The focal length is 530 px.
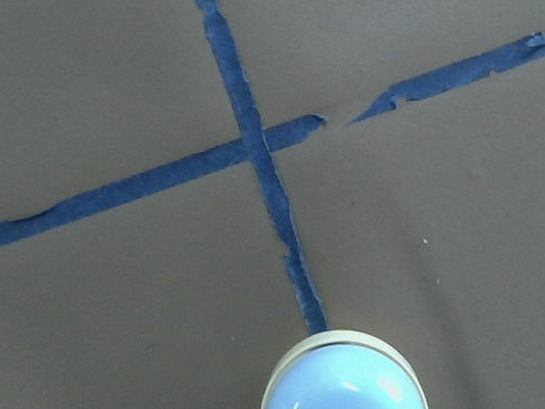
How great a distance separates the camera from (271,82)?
224 millimetres

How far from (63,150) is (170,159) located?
0.05 meters

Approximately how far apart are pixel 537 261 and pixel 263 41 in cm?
14.4

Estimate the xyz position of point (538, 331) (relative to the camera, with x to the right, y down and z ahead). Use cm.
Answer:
(10.6, 5.1, 20.6)

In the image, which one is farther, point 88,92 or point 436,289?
point 88,92

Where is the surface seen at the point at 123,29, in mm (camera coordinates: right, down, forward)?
(-63, -74, 233)

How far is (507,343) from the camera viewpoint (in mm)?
207

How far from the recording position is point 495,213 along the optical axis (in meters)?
0.21

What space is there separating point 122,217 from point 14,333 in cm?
6.6

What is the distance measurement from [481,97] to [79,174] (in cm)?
17.0

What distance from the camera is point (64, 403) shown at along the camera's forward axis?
0.750ft

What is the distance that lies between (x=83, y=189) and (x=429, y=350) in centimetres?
15.8

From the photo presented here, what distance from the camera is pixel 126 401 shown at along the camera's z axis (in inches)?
8.87

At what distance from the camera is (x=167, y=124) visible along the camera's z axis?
0.750ft

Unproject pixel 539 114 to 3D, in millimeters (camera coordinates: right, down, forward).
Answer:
(108, -37, 209)

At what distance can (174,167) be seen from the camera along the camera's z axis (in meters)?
0.23

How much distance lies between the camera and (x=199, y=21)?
229 mm

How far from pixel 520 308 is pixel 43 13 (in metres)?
0.23

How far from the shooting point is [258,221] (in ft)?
0.73

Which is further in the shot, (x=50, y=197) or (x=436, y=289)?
(x=50, y=197)
